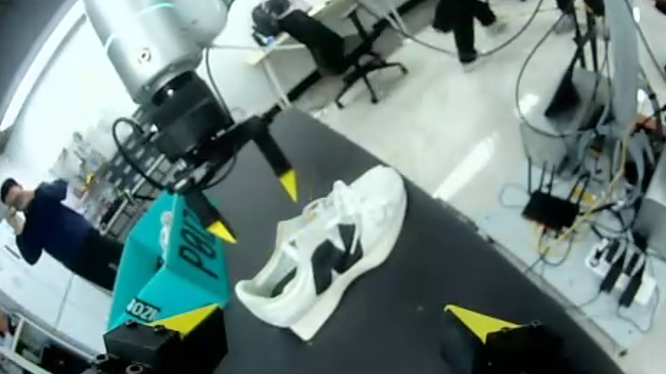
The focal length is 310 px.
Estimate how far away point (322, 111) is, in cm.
277.5
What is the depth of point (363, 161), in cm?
59.4
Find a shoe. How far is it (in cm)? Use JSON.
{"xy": [344, 236], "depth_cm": 38.7}
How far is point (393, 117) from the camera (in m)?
2.052
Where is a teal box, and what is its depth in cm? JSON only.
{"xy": [158, 288], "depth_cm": 47.7}
